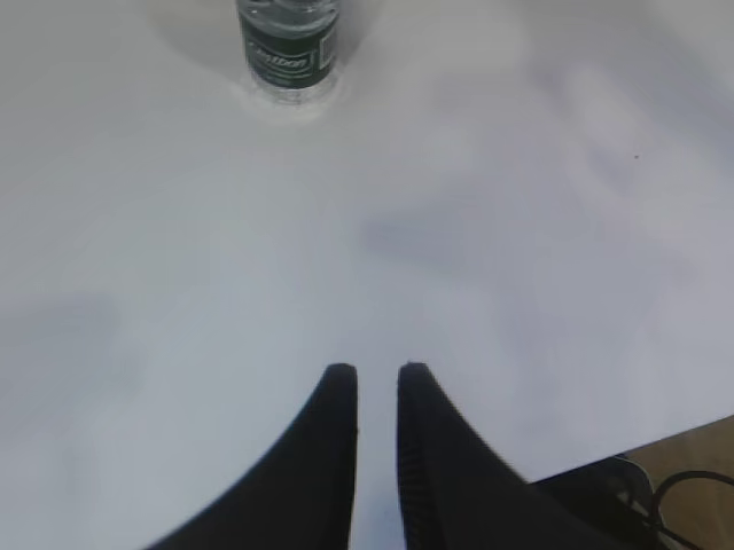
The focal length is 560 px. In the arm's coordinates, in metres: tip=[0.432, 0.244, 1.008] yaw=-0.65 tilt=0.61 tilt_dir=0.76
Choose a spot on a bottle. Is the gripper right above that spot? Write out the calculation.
Bottle: at (289, 34)
Spot straight below the gripper: (328, 396)
Offset right in the picture ≈ -0.029 m
Offset up in the picture ≈ 0.192 m
Picture right, in the arm's axes = (cos(yaw), sin(yaw)) = (cos(-0.65), sin(-0.65)) = (0.796, -0.605)
Picture up, in the arm's axes = (-sin(yaw), cos(yaw)) = (0.605, 0.796)
Move = offset right × picture right + offset up × picture up = -0.029 × (0.796, -0.605) + 0.192 × (0.605, 0.796) = (0.093, 0.170) m
Target = tip + move = (0.432, 0.244) + (0.093, 0.170) = (0.525, 0.414) m
Length of the move = √(0.093² + 0.170²) = 0.194 m
Lined up (within 0.02 m)? 0.194 ≥ 0.02, so no
